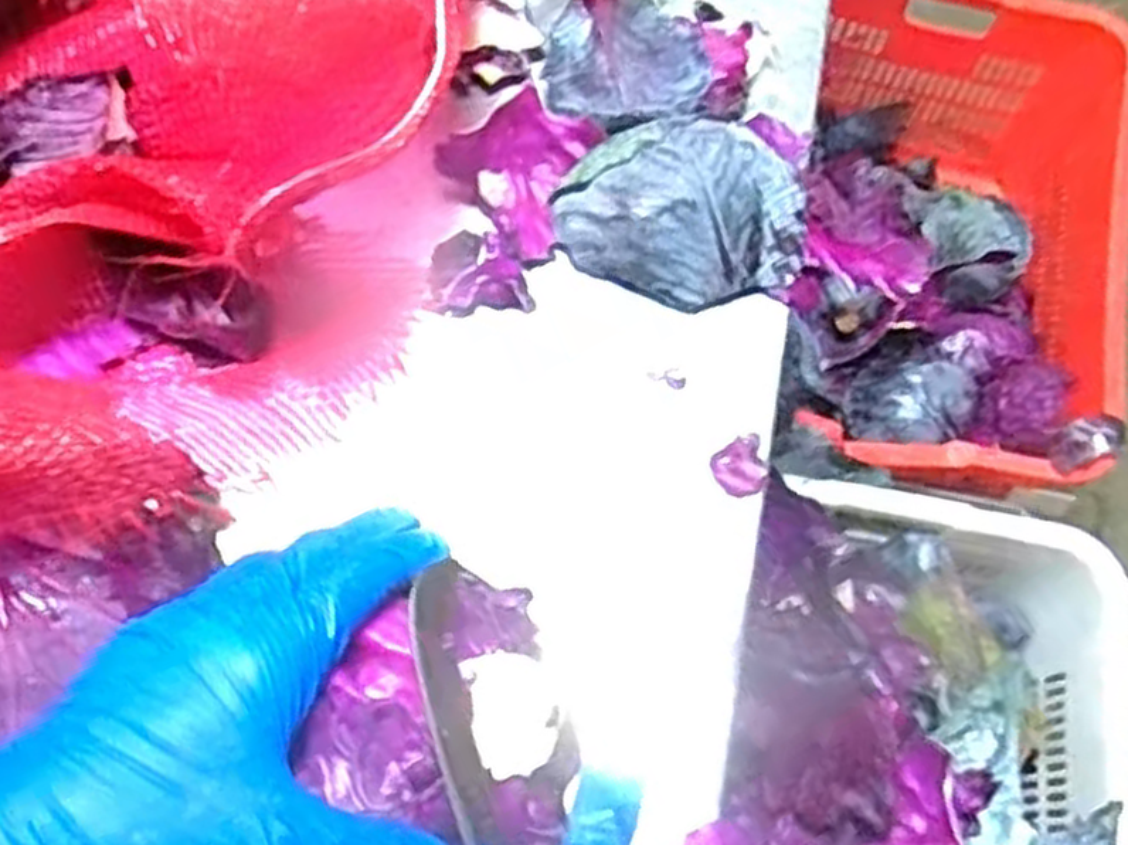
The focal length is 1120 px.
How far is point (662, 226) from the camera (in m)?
0.499
